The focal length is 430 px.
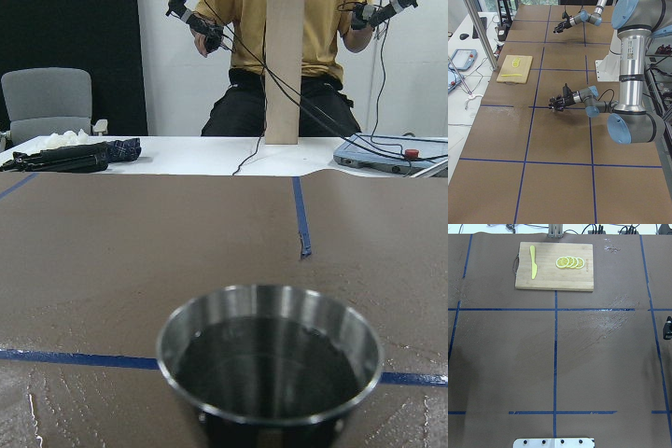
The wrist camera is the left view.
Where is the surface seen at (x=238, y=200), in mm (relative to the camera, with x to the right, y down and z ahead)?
(18, -29, 554)

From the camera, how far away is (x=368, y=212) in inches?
20.22

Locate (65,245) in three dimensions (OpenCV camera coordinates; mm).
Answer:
(-164, 23, 450)

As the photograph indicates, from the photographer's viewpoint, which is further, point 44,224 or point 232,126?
point 232,126

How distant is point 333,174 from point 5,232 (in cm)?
43.3

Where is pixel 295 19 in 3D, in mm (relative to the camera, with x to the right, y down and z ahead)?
(180, -517, 1098)

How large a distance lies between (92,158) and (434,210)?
742mm

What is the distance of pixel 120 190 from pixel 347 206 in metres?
0.306

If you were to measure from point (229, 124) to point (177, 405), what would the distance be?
48.14 inches

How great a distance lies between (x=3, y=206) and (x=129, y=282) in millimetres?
278

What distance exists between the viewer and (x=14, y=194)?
23.39 inches

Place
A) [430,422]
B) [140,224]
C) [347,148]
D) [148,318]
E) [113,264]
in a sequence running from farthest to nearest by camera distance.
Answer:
1. [347,148]
2. [140,224]
3. [113,264]
4. [148,318]
5. [430,422]

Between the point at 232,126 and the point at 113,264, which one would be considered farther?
the point at 232,126

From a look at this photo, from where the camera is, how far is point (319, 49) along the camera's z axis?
1.514 metres

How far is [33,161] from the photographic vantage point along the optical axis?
0.926 m

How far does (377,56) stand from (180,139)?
1497 mm

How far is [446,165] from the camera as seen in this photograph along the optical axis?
894 millimetres

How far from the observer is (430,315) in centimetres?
33.0

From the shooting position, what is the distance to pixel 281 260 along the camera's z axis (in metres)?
0.411

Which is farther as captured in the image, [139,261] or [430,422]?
[139,261]

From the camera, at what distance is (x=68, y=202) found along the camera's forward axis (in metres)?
0.564

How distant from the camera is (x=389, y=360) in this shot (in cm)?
28.7

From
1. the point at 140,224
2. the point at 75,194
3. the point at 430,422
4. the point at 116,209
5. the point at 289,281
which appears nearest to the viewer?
the point at 430,422
